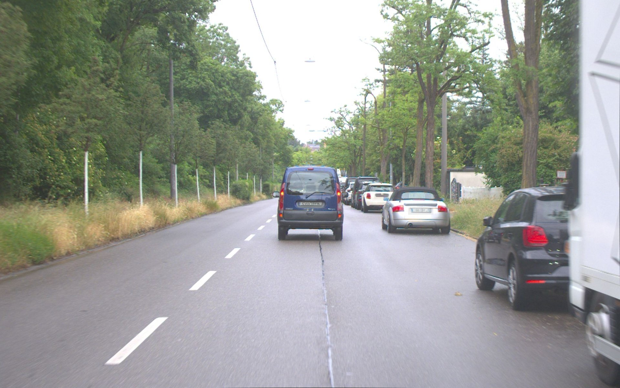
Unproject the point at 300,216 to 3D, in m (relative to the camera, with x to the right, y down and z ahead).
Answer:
(-0.17, 0.62, 26.32)

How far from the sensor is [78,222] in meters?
22.6

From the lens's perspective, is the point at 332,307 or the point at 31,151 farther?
the point at 31,151

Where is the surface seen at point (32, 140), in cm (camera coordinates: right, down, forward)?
(-1089, -193, 4369)

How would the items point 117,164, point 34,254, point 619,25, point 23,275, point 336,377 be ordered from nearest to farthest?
point 619,25 < point 336,377 < point 23,275 < point 34,254 < point 117,164

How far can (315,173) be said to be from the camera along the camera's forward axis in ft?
86.7

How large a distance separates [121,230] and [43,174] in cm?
2105

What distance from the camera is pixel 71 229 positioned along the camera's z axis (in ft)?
74.9

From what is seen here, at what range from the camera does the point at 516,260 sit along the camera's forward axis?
13.2 m

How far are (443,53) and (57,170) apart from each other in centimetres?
1750

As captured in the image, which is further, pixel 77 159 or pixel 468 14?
pixel 77 159

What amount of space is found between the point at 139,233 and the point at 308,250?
852cm

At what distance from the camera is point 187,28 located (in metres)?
68.3

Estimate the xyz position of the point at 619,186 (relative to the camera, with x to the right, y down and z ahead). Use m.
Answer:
(1.94, -0.02, 6.88)

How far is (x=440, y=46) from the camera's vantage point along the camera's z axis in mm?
47967

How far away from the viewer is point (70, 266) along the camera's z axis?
64.0 ft

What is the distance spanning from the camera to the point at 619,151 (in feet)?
22.8

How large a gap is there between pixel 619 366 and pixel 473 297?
19.5ft

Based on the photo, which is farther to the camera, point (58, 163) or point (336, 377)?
point (58, 163)

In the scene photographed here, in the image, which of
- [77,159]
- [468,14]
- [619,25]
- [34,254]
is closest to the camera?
[619,25]

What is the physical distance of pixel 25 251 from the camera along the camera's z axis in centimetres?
1956

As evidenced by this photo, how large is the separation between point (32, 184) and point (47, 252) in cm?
2470

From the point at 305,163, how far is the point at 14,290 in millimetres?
12281
